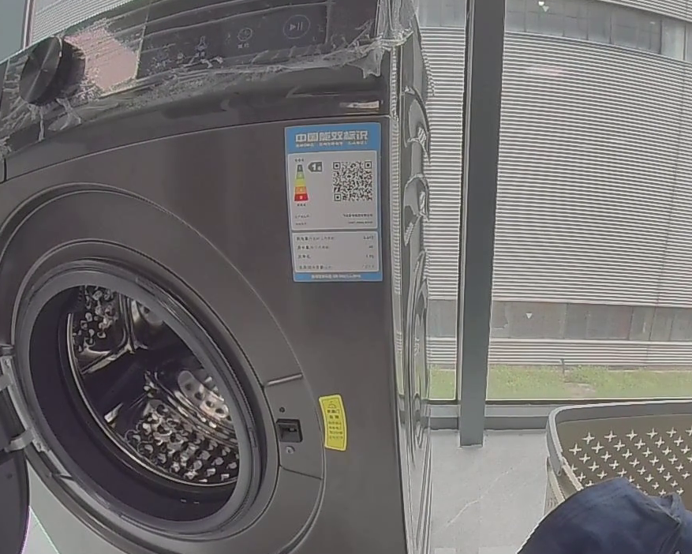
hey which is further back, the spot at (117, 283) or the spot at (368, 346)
The spot at (117, 283)
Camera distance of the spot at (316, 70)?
10.7 inches
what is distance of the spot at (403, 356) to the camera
13.2 inches
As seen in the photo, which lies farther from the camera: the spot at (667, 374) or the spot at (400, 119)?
The spot at (667, 374)
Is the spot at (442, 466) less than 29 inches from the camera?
No
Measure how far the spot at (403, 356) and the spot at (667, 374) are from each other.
45.6 inches
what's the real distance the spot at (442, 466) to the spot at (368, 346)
30.8 inches
